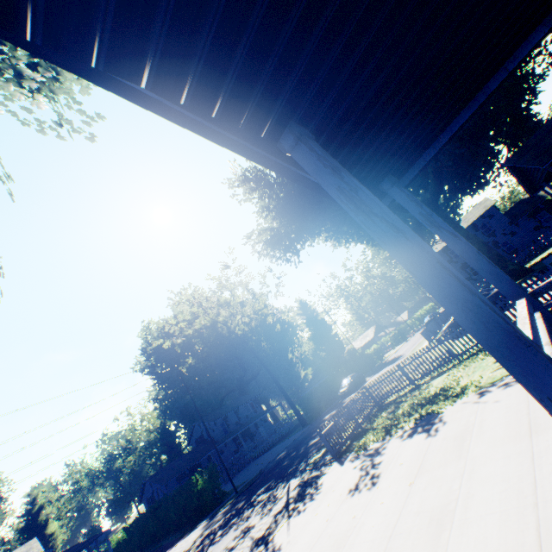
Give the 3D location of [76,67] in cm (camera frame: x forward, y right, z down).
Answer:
(252, -182, -190)

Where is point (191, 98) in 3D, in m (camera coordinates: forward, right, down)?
(1.80, -0.55, -1.16)

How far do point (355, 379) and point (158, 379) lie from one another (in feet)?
156

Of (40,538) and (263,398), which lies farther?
(263,398)

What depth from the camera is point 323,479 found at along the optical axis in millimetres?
10281

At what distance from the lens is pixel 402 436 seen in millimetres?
8805

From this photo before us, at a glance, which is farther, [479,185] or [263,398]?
[263,398]

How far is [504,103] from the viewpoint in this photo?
74.1 ft

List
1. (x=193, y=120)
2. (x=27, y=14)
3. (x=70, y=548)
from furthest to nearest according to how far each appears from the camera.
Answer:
(x=70, y=548) > (x=193, y=120) > (x=27, y=14)

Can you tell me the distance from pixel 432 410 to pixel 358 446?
11.8ft

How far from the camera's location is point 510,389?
6805 mm

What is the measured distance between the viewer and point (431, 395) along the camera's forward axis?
413 inches

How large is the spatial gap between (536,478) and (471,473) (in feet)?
4.06

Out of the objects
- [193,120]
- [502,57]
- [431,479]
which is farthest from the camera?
[431,479]

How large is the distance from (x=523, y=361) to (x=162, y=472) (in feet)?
167

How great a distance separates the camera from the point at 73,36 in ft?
4.25

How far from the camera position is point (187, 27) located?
151cm

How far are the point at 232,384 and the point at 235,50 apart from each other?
218 ft

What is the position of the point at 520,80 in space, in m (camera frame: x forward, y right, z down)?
(21.06, 18.66, -14.91)

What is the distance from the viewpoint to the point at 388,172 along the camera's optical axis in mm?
4238

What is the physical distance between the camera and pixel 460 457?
5605 mm

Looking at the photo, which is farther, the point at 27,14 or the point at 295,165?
the point at 295,165

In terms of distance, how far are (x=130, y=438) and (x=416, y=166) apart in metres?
94.8
